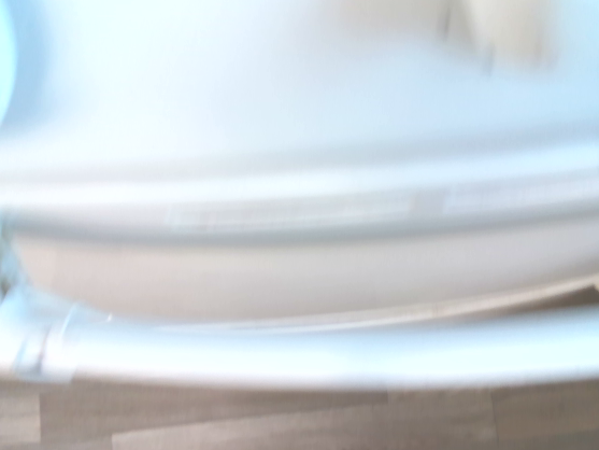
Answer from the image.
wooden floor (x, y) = (x=313, y=447)
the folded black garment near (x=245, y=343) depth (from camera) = No folded black garment visible.
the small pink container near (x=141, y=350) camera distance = Small pink container not found.
